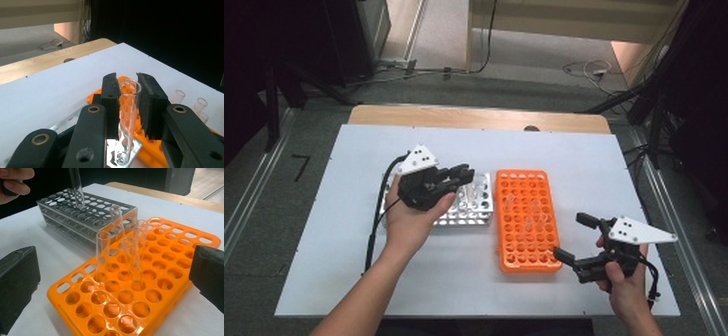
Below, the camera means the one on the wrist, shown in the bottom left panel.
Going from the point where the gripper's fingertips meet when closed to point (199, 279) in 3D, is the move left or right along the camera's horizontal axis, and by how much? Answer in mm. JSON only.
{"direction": "right", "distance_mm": 43}

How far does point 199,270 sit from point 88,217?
23.1cm

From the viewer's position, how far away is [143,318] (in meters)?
0.157

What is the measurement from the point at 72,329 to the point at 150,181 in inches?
62.26

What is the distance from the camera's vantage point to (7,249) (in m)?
0.354

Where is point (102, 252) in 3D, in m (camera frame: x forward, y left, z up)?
(0.171, 0.012, -0.001)

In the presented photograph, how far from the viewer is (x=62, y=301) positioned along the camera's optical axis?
177 millimetres

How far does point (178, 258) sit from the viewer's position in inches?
8.47

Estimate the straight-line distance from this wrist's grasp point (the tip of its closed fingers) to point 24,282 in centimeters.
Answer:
6.1

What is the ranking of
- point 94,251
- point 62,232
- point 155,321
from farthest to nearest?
1. point 62,232
2. point 94,251
3. point 155,321

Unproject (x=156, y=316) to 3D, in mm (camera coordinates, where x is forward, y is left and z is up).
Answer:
(158, -45, -66)

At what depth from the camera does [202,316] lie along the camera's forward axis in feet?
0.658

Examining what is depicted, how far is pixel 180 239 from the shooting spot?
24.8cm

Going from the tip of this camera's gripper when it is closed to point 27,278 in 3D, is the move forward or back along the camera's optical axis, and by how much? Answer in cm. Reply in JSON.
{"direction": "back", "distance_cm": 3.8}

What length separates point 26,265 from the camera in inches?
2.91

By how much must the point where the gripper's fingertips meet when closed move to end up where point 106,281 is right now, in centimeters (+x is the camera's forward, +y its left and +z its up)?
(8.3, 1.0, -2.9)

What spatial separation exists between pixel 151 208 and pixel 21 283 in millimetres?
423

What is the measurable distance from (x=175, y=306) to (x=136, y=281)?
0.073 m

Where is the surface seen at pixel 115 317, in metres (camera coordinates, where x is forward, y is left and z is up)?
(0.159, -0.004, -0.068)

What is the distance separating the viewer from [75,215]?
29.4 centimetres

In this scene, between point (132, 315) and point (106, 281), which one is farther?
point (106, 281)

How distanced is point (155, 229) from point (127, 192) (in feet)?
1.098

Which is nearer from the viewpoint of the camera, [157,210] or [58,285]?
[58,285]

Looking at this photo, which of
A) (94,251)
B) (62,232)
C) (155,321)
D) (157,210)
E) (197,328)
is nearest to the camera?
(155,321)

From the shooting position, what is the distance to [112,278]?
198 millimetres

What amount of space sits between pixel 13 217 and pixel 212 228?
1.891ft

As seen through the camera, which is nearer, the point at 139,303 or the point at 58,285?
the point at 139,303
